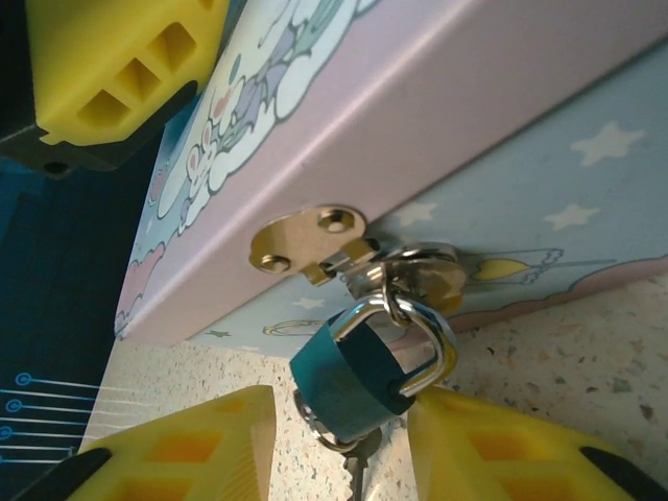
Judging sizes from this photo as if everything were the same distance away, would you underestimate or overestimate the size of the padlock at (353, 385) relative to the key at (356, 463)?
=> Overestimate.
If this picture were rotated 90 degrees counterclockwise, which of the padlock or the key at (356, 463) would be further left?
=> The padlock.
